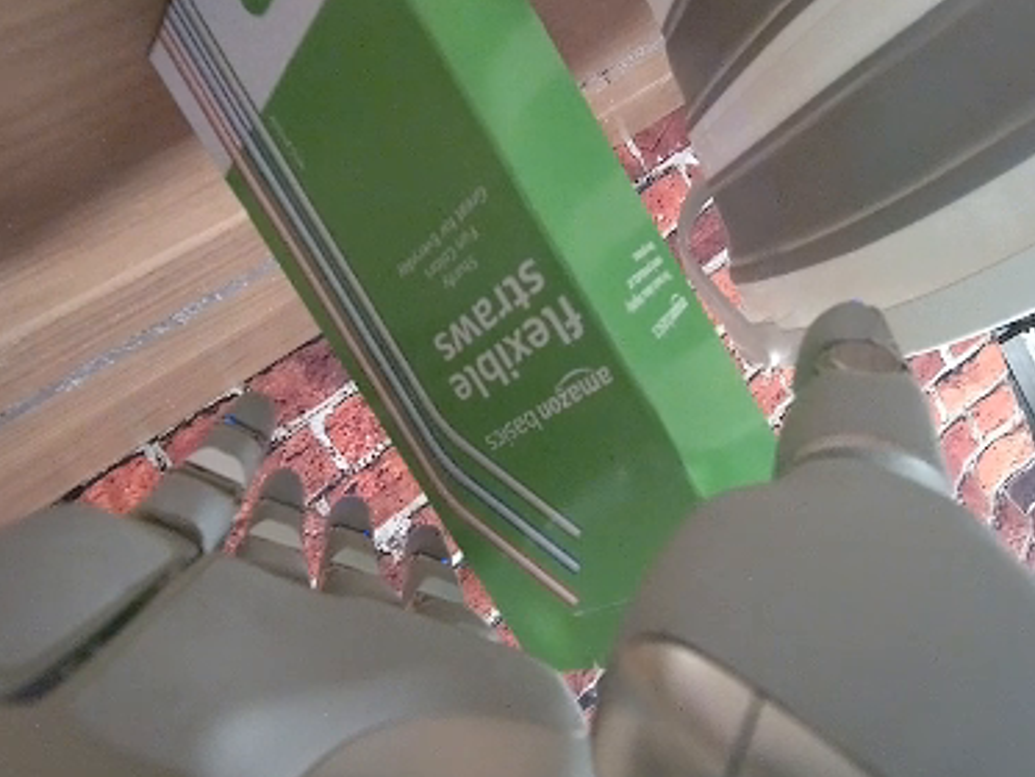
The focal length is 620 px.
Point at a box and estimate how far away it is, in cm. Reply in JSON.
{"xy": [495, 287], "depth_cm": 14.1}
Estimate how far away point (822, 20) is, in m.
0.22
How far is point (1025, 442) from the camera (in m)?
1.02
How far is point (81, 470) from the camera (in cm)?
50.7
